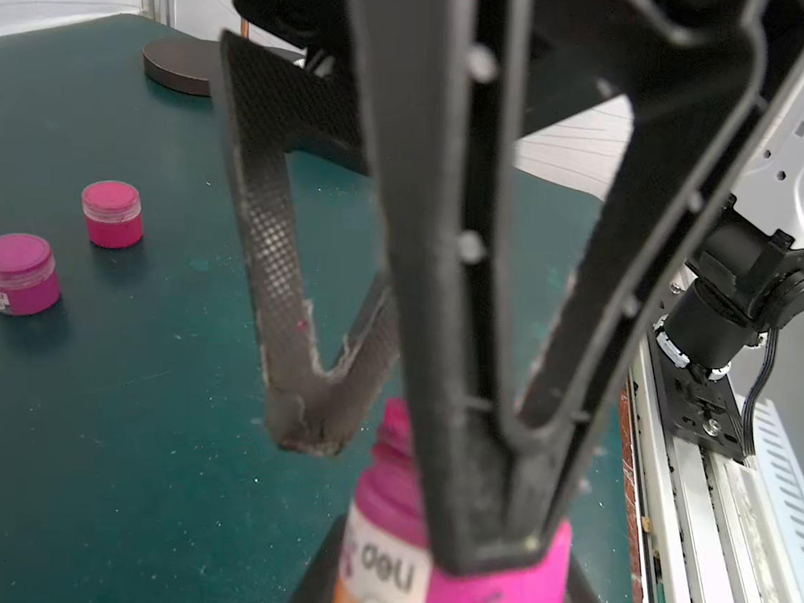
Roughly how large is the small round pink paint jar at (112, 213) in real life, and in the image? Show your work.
Real span ≈ 4.4 cm
Edges: (109, 181), (116, 247)
Apparent span = √((116 - 109)² + (247 - 181)²) = 66 px
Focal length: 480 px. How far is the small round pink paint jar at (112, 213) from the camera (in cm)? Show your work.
Distance = focal length · real span / apparent span = 480 · 4.4 / 66 = 32.0 cm
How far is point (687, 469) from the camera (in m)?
0.35
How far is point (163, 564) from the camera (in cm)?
21.3
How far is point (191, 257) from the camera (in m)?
0.36
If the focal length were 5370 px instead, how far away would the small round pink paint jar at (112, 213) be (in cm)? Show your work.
Distance = focal length · real span / apparent span = 5370 · 4.4 / 66 = 358.0 cm
